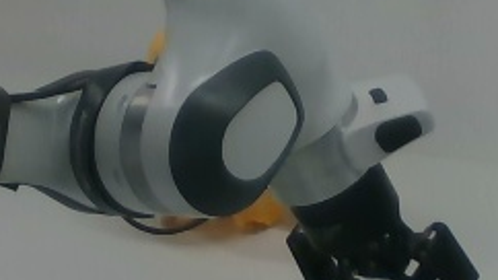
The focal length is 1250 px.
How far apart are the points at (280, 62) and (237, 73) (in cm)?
4.4
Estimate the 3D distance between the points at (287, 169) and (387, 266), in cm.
12.4
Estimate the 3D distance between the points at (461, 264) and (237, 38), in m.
0.255
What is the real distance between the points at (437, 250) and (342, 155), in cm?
10.4
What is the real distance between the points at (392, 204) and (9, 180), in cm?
27.8
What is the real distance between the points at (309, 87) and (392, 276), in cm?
17.7
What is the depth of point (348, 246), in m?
0.901
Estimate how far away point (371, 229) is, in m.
0.897
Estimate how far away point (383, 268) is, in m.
0.924
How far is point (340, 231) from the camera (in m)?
0.894
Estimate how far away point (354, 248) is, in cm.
90.2
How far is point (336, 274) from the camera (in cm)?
96.9
